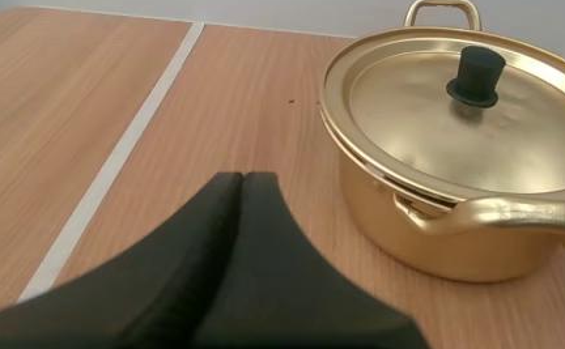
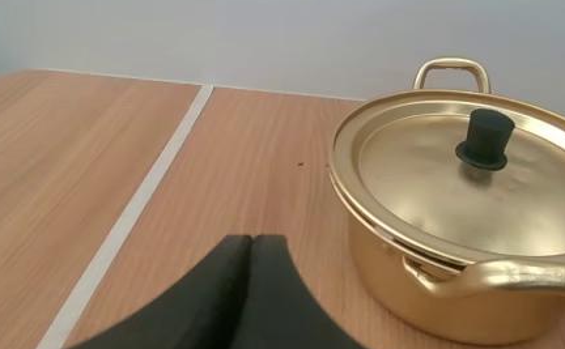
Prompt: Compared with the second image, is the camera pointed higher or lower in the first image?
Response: lower

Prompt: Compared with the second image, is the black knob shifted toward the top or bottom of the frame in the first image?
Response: top

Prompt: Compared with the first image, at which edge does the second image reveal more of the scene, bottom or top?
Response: top

